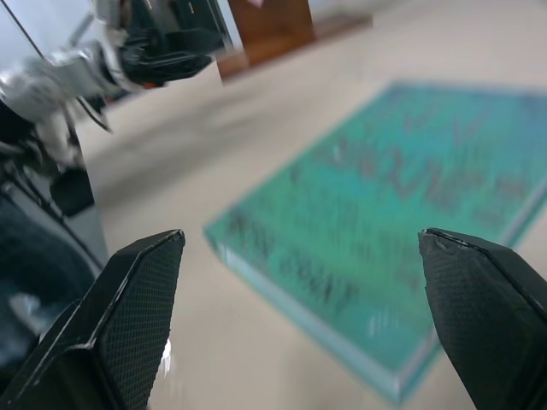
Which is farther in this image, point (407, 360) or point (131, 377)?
point (407, 360)

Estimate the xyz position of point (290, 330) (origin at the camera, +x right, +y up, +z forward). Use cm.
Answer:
(1.2, -7.0, 18.9)

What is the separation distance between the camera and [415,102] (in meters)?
0.296

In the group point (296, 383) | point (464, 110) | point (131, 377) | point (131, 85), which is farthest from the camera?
point (131, 85)

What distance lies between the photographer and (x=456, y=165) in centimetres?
21.7

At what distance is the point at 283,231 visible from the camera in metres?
0.224

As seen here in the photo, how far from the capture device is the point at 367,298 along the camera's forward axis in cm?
16.5

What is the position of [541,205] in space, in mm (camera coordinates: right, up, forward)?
(143, 1, 175)

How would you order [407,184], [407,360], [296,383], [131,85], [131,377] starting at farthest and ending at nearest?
[131,85], [407,184], [296,383], [407,360], [131,377]

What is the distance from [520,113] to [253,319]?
234 millimetres

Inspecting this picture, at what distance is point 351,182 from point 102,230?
0.259m

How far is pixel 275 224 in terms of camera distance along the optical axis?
0.233m

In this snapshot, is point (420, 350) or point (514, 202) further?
point (514, 202)

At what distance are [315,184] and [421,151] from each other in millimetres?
79

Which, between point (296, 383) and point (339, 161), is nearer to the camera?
point (296, 383)

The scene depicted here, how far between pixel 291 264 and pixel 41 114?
38.3 centimetres

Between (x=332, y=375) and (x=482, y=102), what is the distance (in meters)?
0.236

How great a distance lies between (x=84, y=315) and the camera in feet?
0.200

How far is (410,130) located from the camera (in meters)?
0.267

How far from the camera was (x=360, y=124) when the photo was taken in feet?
0.980

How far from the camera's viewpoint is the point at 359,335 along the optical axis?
0.152m

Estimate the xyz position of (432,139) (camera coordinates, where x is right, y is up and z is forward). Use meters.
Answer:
(0.120, 0.049, 0.247)

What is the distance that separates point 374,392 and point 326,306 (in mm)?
43
